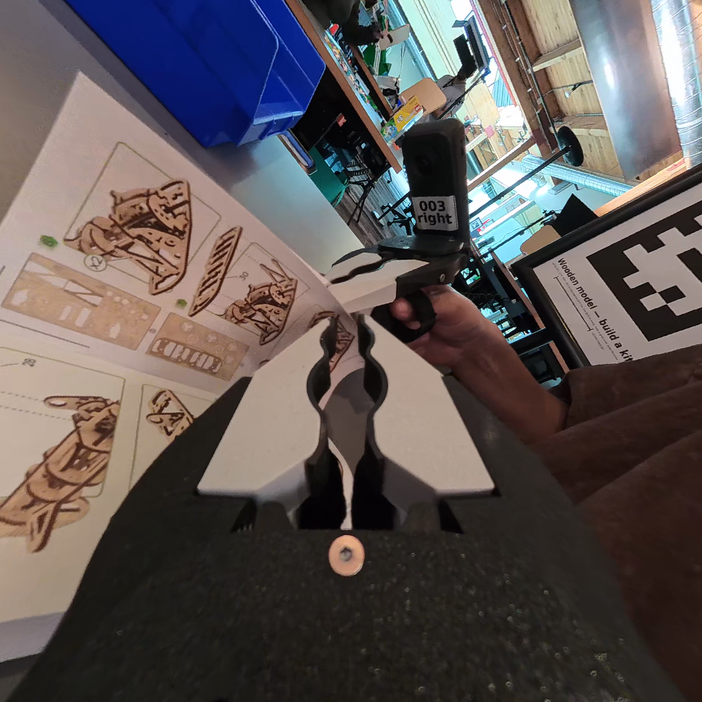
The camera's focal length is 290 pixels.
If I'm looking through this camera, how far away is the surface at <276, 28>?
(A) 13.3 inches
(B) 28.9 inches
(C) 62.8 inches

A

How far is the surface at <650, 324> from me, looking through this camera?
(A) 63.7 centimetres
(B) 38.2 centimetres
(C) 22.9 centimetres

B

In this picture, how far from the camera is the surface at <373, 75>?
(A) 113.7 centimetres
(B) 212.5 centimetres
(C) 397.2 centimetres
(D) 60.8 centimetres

B

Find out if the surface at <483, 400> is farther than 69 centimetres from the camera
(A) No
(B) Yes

A

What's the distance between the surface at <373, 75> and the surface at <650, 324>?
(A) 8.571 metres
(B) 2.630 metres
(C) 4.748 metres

B

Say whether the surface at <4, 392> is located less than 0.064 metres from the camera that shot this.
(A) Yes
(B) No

B

